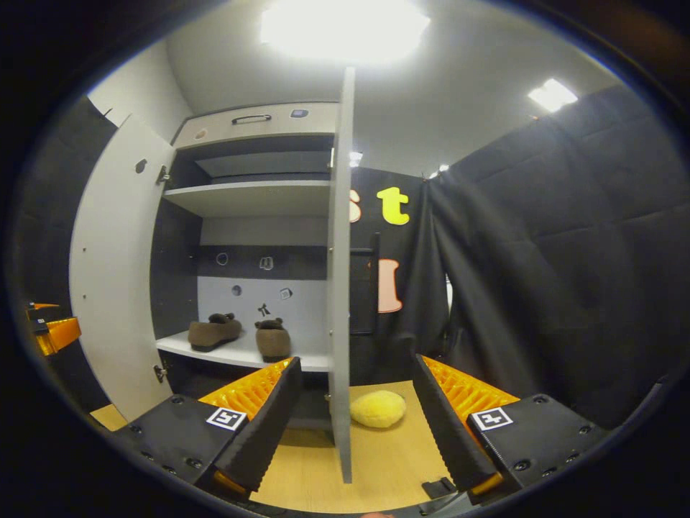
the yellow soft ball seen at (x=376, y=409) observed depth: 594 millimetres
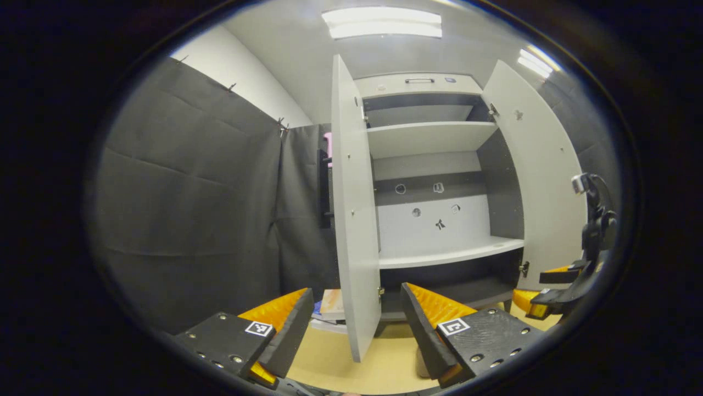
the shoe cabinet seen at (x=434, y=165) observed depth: 745 millimetres
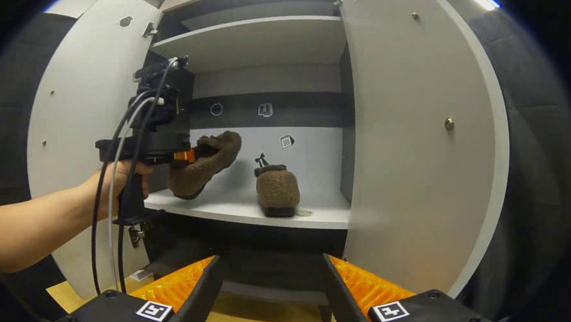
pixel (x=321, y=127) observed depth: 643 millimetres
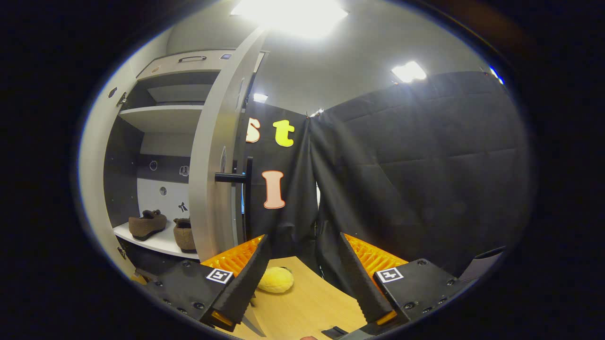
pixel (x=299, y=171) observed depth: 1287 millimetres
